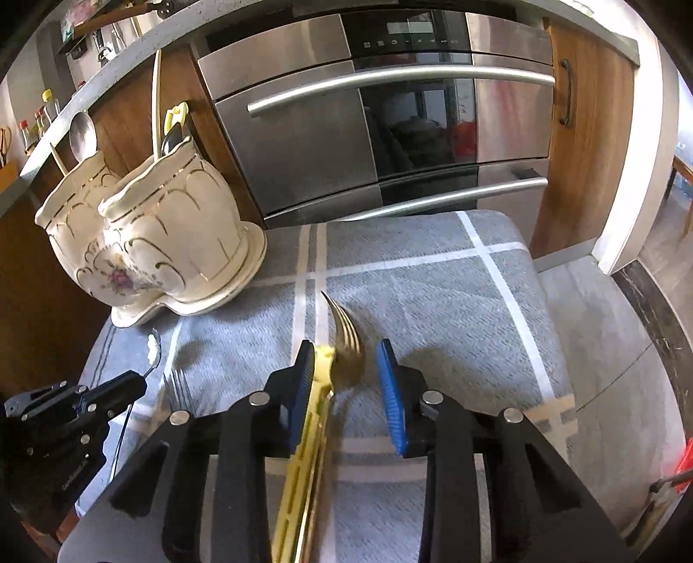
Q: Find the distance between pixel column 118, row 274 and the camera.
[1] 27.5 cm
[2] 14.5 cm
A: [2] 14.5 cm
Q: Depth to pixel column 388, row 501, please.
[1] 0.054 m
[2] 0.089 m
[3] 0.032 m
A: [2] 0.089 m
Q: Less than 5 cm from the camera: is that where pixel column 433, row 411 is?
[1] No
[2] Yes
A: [1] No
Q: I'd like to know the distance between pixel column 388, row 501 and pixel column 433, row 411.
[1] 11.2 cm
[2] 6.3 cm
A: [2] 6.3 cm
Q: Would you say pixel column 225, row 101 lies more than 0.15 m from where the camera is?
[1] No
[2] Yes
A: [2] Yes
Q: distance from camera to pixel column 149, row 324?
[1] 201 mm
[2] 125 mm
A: [1] 201 mm
